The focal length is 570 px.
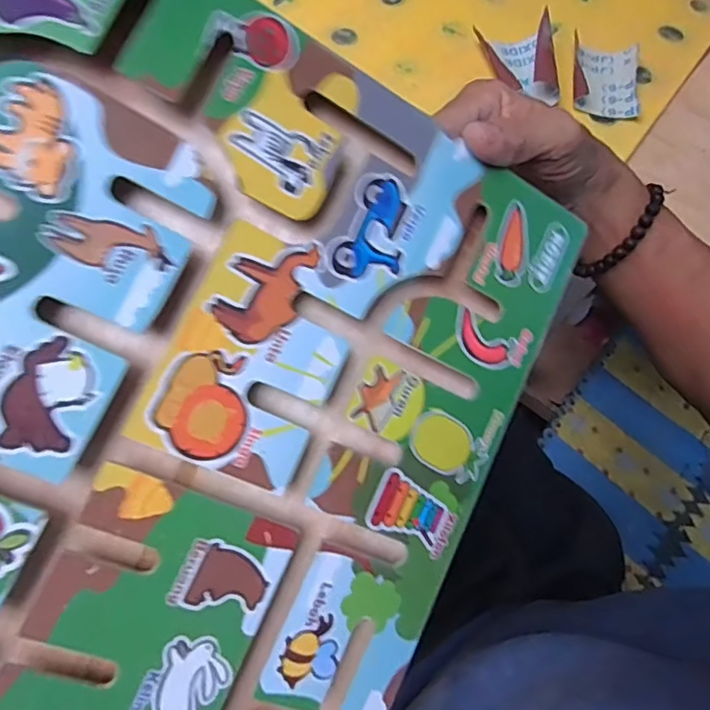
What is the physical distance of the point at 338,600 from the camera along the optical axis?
269mm

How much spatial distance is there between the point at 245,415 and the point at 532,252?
0.163 metres

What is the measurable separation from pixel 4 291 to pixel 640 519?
798mm

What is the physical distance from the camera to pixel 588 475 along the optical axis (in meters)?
0.791

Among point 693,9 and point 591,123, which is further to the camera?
point 693,9

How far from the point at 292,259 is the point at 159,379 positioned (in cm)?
7.4

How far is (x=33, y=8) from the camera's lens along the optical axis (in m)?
0.202

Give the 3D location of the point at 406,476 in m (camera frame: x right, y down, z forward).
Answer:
(0.024, 0.055, 0.274)

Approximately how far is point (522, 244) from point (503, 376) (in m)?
0.067

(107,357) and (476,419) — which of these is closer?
(107,357)

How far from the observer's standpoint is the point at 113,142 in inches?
8.53

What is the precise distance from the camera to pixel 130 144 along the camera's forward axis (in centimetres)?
21.9

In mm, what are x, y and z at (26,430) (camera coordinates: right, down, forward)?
(-123, 27, 219)

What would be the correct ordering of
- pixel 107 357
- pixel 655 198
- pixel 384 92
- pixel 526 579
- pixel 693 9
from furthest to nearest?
1. pixel 693 9
2. pixel 526 579
3. pixel 655 198
4. pixel 384 92
5. pixel 107 357

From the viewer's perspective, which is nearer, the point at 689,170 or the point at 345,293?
the point at 345,293

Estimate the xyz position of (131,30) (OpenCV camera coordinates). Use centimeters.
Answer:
(-9.0, -13.1, 21.5)

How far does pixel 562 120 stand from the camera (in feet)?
0.918

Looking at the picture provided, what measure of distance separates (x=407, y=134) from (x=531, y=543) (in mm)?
399

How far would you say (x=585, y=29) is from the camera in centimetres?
63.4

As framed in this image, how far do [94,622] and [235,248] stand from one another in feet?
0.514

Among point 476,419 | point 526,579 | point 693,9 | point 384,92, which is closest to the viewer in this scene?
point 384,92

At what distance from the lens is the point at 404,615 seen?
0.923ft

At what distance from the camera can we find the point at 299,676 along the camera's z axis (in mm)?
267
